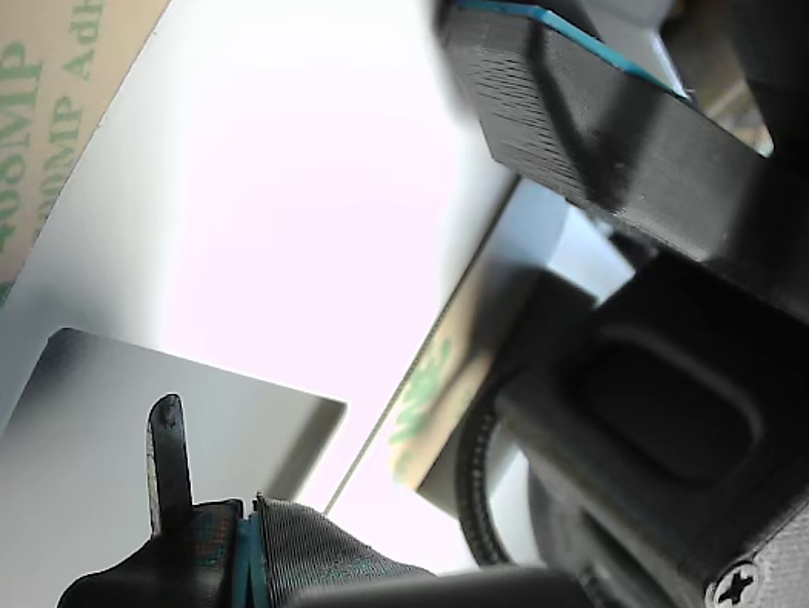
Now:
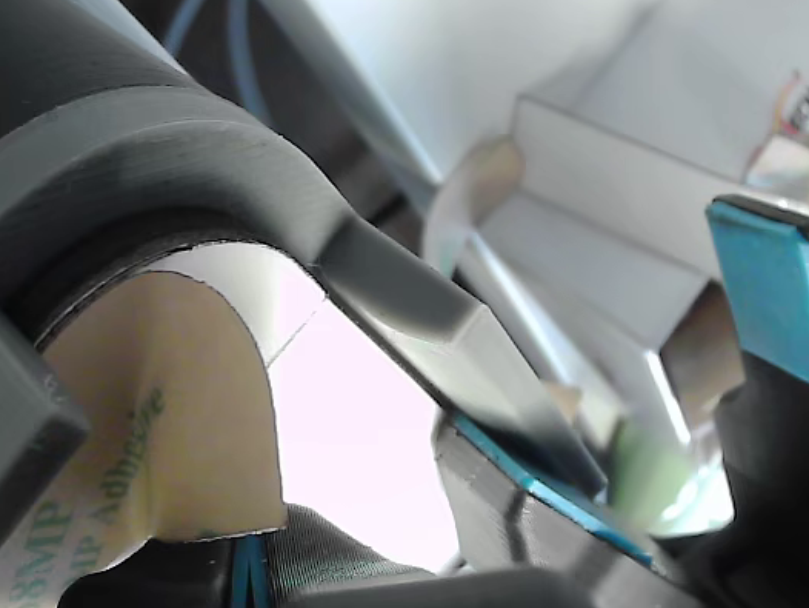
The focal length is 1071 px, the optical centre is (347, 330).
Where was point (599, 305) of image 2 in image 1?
out of view
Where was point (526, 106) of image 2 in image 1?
out of view
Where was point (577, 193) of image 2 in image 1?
out of view
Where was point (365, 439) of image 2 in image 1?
[362, 14]
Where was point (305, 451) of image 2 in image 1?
[298, 19]
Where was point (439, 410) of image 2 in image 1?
out of view
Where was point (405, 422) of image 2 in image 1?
[402, 1]
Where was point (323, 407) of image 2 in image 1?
out of view
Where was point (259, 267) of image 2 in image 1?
out of view
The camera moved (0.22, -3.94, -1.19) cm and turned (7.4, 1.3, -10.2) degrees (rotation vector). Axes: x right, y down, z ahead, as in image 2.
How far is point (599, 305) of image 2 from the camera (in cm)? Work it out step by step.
In image 1: out of view, so can't triangulate
Estimated depth ≈ 32.0 cm
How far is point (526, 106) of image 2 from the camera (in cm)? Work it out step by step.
In image 1: out of view, so can't triangulate
Estimated depth ≈ 32.0 cm
